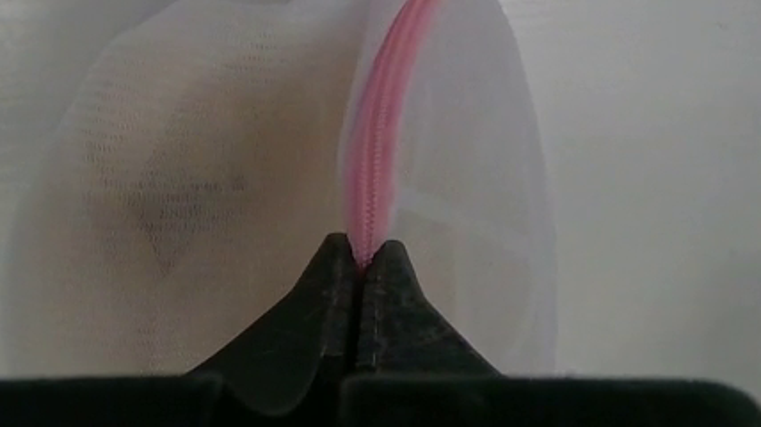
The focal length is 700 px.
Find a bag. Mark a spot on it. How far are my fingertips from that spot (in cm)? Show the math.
Where the fingertips would meet: at (365, 249), depth ≈ 14.9 cm
Bag: at (329, 91), depth ≈ 22.1 cm
Forward = object depth - fingertip depth = 22.1 - 14.9 = 7.2 cm
Right of the fingertips ≈ -1.4 cm
Down from the fingertips ≈ -4.2 cm
Distance = √(forward² + right² + down²) = √(7.2² + (-1.4)² + (-4.2)²) = 8.5 cm
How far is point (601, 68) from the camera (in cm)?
26.4
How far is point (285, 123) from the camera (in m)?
0.223
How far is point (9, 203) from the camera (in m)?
0.193
